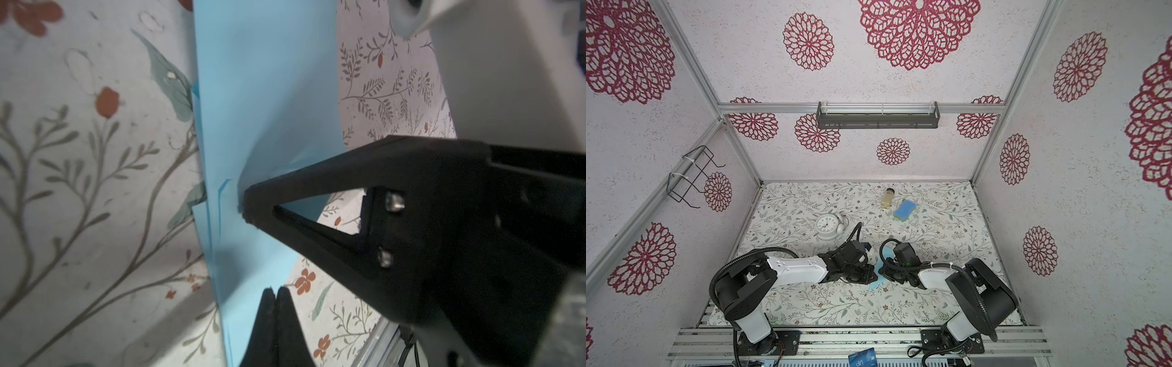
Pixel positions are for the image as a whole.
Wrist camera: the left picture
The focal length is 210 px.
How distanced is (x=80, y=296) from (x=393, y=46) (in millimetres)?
258

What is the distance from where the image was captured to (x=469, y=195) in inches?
2.49

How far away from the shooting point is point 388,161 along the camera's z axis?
70 mm

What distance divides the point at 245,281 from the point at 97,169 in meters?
0.08

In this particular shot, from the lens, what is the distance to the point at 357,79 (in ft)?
0.52

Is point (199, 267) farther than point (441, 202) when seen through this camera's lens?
Yes

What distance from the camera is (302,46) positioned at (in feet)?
0.39

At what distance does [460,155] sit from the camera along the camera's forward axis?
6.2 cm

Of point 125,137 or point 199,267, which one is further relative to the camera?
point 199,267

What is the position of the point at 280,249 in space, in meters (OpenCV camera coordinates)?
(0.003, 0.039, 0.125)

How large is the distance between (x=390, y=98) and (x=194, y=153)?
0.608 ft

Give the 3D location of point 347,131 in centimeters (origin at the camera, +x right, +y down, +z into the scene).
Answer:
(5.4, -3.5, 15.5)

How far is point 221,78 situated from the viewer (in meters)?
0.09

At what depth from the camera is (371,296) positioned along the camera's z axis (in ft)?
0.27

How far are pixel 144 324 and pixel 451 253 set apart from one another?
0.12 meters

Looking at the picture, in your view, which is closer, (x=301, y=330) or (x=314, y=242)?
(x=301, y=330)

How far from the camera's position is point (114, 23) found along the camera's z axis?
0.230 ft

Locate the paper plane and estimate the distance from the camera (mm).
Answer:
(263, 95), 108 mm
